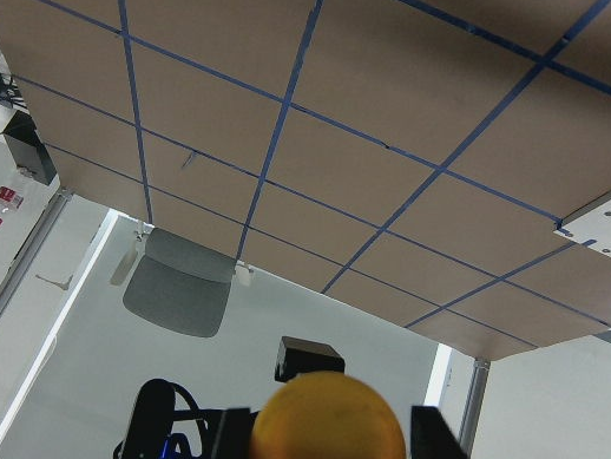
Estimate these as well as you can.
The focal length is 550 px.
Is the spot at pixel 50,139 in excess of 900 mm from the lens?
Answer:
yes
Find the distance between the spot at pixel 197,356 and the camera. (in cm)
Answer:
236.4 cm
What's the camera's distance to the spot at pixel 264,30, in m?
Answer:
0.665 m
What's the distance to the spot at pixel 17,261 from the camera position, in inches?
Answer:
50.7 in
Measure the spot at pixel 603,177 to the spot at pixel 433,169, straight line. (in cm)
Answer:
21.6 cm
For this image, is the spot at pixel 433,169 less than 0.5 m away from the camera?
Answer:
no
